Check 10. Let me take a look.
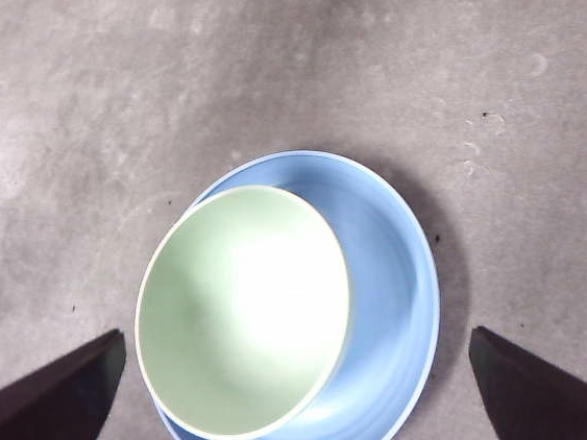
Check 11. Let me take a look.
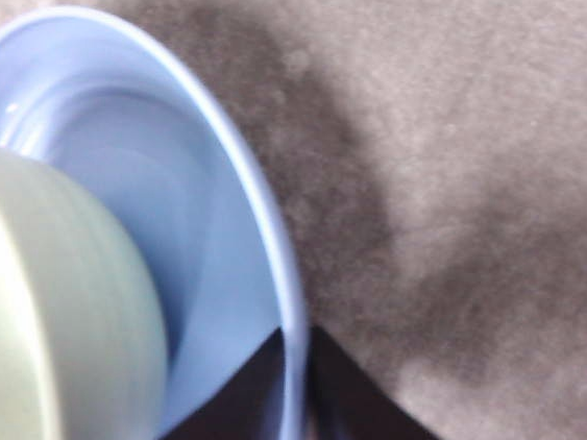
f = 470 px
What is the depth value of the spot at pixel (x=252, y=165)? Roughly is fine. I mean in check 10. The spot at pixel (x=252, y=165) appears at a camera distance of 32 centimeters.
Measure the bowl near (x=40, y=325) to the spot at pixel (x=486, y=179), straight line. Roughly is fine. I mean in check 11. The Euclidean distance from the bowl near (x=40, y=325) to the spot at pixel (x=486, y=179) measures 10 centimeters.
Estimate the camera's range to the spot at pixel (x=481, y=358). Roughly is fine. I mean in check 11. The range from the camera to the spot at pixel (x=481, y=358) is 11 centimeters.
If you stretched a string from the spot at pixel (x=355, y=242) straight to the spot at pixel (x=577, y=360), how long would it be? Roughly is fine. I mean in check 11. From the spot at pixel (x=355, y=242) to the spot at pixel (x=577, y=360) it is 6 centimeters.
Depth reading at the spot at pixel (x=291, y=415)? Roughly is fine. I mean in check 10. The depth at the spot at pixel (x=291, y=415) is 20 centimeters.
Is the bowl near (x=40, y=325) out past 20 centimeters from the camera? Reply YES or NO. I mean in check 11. NO
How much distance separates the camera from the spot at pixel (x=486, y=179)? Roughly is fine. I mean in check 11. The z-distance from the camera to the spot at pixel (x=486, y=179) is 11 centimeters.
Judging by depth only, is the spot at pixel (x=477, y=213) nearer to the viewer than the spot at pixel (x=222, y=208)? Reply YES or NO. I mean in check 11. YES
